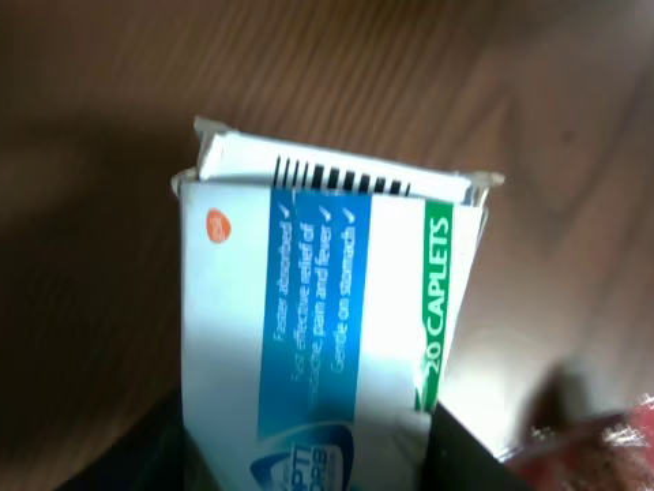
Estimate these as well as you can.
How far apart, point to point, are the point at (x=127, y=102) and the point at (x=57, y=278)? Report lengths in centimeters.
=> 6.3cm
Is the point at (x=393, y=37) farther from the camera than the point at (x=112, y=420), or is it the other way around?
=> The point at (x=393, y=37)
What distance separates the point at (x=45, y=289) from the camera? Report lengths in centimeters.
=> 13.5cm
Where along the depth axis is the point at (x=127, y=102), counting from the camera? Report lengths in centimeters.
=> 14.5cm
